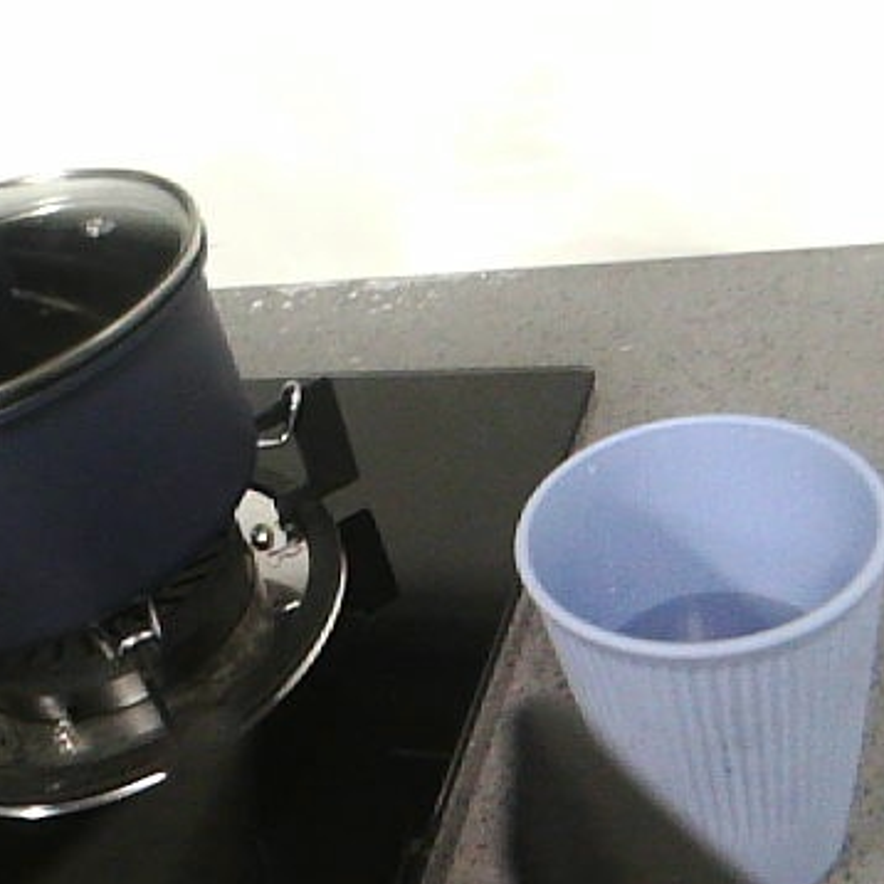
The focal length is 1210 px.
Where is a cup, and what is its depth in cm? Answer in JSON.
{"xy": [702, 556], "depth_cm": 31.3}
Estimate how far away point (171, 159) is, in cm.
63.9
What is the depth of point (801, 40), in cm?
50.7
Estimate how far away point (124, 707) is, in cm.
39.9
